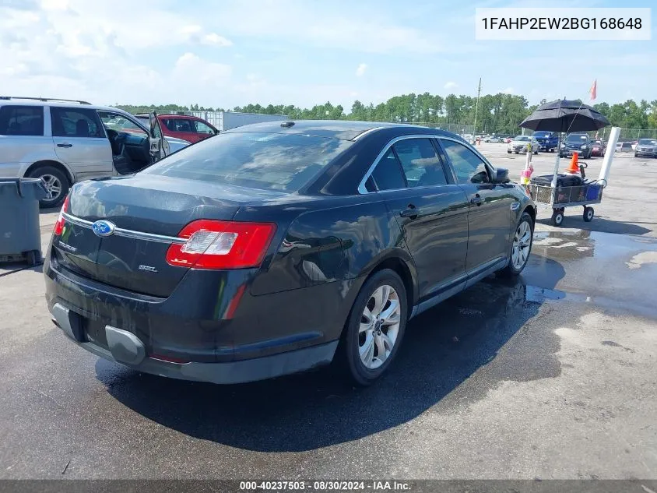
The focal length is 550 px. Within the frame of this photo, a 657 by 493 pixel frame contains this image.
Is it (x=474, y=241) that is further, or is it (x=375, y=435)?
(x=474, y=241)

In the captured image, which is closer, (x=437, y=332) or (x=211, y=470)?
(x=211, y=470)

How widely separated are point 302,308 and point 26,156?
826cm

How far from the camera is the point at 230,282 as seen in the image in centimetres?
270

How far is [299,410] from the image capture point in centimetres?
328

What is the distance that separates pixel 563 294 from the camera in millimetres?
5819

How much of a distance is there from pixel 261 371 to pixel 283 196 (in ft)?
3.16

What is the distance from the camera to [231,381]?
2.80 metres

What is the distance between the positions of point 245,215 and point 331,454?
1305mm

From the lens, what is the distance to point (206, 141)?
4.37 meters

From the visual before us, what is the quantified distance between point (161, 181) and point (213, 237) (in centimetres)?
88

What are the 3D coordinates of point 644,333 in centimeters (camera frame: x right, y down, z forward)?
(271, 75, 473)

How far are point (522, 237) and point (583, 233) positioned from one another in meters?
3.74

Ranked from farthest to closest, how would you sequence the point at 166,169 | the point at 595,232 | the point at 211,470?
the point at 595,232 > the point at 166,169 > the point at 211,470

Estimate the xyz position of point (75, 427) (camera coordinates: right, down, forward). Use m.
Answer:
(-1.38, 0.99, 3.04)

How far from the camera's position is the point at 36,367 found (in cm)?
376

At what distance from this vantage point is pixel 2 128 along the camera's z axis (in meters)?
9.15

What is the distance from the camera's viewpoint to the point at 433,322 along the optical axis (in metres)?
4.85

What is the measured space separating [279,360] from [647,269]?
5861 mm

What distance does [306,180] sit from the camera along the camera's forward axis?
11.1 ft

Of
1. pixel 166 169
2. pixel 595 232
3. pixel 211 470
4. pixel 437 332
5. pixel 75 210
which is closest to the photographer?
pixel 211 470

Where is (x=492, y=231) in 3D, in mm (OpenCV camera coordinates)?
(1540, -139, 5202)

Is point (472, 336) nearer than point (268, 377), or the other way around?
point (268, 377)
